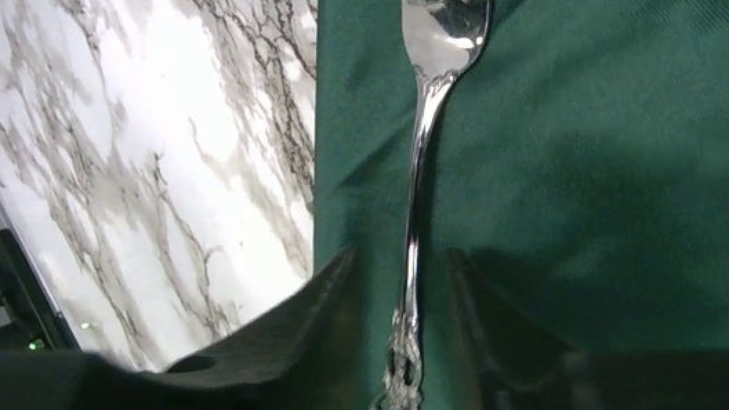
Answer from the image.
Euclidean distance, fingertips → the fork at (445, 0)?
Answer: 7 cm
